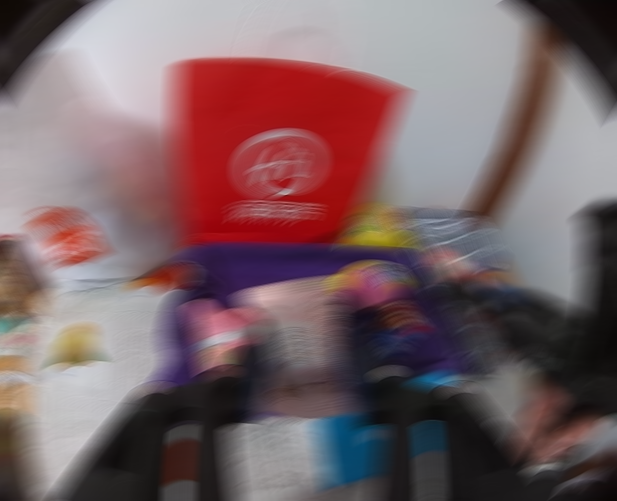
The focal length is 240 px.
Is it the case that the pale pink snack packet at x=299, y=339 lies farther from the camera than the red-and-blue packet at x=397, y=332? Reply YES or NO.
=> NO
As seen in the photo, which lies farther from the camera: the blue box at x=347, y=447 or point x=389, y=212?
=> Point x=389, y=212 is further away.
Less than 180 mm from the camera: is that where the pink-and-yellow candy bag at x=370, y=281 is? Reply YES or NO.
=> NO
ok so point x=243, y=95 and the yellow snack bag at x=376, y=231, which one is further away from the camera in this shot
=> The yellow snack bag at x=376, y=231 is the more distant one.
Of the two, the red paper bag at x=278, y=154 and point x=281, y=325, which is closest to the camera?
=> Pretty sure it's point x=281, y=325.
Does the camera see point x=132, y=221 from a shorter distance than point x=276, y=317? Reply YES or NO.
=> NO
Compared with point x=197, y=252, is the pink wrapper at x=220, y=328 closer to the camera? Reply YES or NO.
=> YES
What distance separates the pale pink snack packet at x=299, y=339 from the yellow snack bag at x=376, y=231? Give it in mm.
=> Best guess: 323 mm.
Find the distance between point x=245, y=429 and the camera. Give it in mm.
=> 195 mm from the camera.
